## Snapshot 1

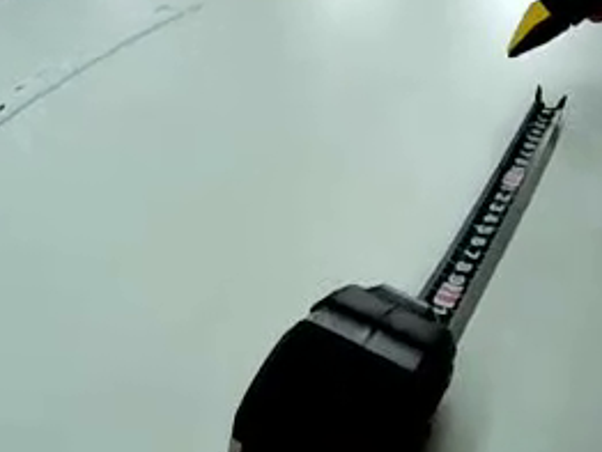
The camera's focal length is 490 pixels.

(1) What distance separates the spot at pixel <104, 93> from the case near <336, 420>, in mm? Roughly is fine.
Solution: 382 millimeters
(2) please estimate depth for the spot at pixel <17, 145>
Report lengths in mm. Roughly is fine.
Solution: 354 millimeters
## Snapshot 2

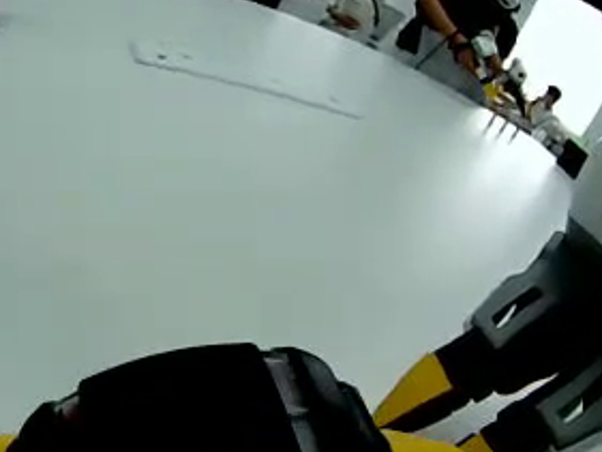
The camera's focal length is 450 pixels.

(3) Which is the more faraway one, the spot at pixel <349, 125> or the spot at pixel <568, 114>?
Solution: the spot at pixel <568, 114>
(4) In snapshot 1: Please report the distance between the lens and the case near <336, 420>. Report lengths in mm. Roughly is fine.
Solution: 108 millimeters
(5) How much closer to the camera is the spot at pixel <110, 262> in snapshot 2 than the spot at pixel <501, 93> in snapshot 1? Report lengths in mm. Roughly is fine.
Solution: 168 millimeters
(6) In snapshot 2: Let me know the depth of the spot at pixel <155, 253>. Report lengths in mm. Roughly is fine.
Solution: 224 millimeters
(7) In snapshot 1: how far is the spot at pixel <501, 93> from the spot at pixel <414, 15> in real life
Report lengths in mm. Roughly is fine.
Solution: 183 millimeters
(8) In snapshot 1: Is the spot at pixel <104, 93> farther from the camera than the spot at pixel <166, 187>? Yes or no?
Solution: yes
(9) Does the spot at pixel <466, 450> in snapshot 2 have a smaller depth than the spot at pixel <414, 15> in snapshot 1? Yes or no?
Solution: yes
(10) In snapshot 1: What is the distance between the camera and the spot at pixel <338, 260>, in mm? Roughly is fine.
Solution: 256 millimeters
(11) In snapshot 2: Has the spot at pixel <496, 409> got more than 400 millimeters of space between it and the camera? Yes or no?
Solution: no
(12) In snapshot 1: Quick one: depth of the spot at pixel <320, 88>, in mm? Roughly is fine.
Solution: 380 millimeters
